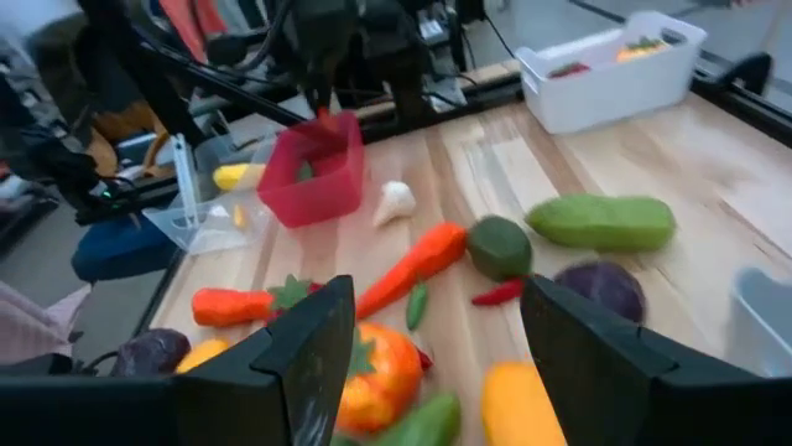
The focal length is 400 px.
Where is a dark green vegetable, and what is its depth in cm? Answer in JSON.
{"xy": [418, 295], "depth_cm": 38.7}
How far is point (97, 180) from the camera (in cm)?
71.0
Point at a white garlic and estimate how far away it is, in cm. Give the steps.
Location: (397, 200)
Edge pixels: (384, 184), (396, 217)
Apparent span = sqrt((396 - 384)^2 + (217 - 184)^2) = 35 px
True span: about 4.2 cm
Distance from the camera = focal length * true span / apparent span = 400 * 4.2 / 35 = 48.0 cm
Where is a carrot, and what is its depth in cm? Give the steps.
Location: (224, 307)
Edge pixels: (232, 290), (232, 323)
Apparent span = 323 - 290 = 33 px
True span: about 3.5 cm
Distance from the camera = focal length * true span / apparent span = 400 * 3.5 / 33 = 42.4 cm
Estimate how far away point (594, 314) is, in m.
0.080
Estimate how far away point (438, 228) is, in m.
0.418
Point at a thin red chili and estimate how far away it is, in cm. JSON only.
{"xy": [507, 291], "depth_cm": 35.7}
